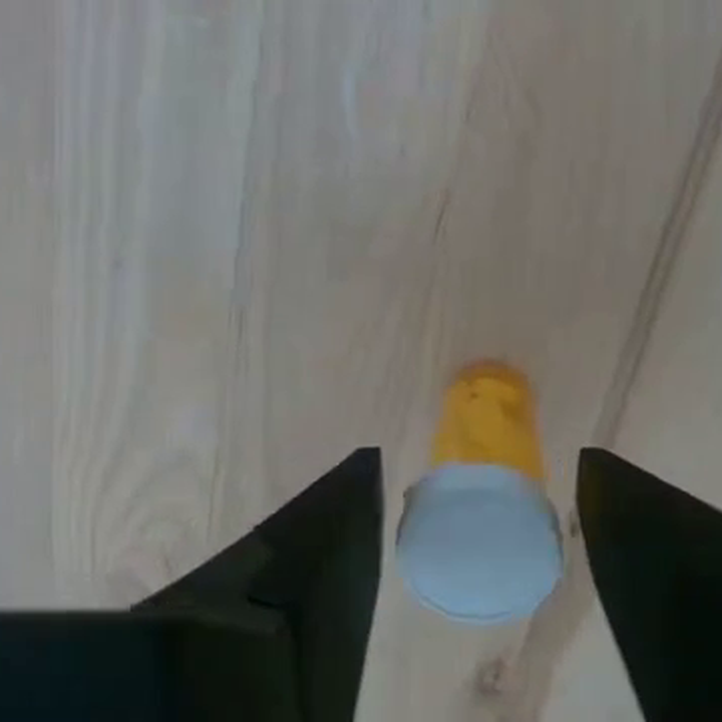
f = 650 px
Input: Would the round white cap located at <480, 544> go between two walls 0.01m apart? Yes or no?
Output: no
